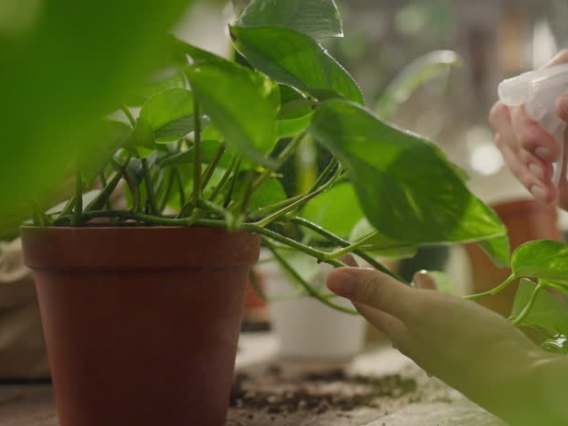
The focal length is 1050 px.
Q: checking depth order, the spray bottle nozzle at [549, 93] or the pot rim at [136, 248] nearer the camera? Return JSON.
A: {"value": "pot rim"}
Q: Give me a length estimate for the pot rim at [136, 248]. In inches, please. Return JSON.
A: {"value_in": 5.7}
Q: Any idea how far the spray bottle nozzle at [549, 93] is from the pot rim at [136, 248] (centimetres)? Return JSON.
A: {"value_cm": 31.7}
